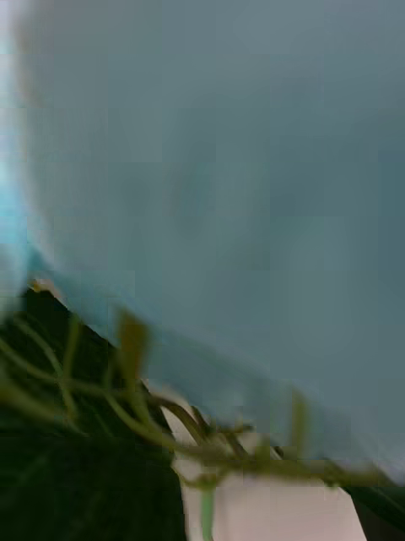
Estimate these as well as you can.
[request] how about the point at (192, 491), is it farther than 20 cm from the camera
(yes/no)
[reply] No
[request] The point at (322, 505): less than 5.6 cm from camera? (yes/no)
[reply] No
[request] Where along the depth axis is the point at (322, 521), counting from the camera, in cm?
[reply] The depth is 14.0 cm.
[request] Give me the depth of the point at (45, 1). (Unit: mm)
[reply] 81 mm or so.
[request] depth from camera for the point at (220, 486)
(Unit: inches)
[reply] I'd say 5.0 in.
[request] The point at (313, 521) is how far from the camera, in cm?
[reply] Looks like 13.9 cm.
